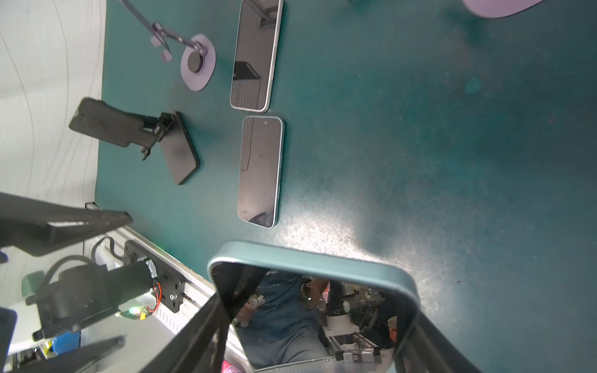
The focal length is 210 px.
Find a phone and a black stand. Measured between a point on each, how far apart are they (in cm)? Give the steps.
Phone: pixel (262, 141), depth ~ 29.6 cm
Black stand: pixel (119, 127), depth ~ 31.5 cm
Difference across the image ~ 22.3 cm
Depth difference = 31.5 - 29.6 = 1.9 cm
Distance = sqrt(difference across the image**2 + depth difference**2) = sqrt(22.3**2 + 1.9**2) = 22.4 cm
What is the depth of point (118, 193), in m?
0.49
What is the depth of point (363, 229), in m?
0.25
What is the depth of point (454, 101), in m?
0.20
